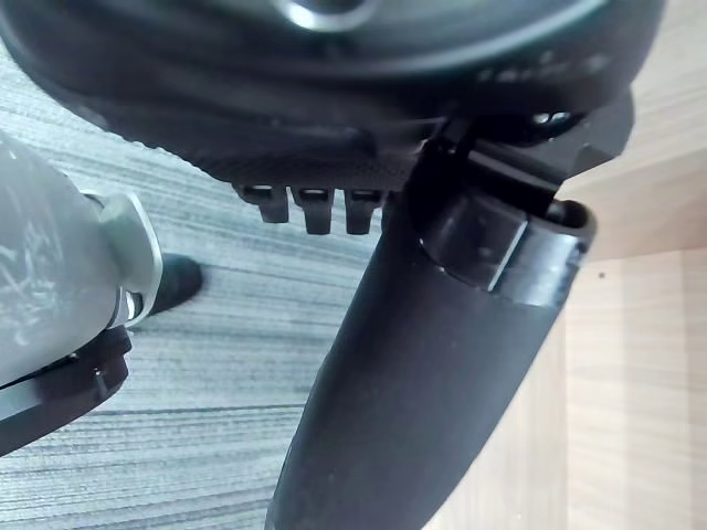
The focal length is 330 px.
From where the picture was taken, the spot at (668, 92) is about 25.2 cm away.
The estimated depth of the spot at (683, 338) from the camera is 52.8 cm.
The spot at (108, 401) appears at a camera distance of 37.5 cm.
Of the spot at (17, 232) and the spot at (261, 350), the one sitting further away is the spot at (261, 350).
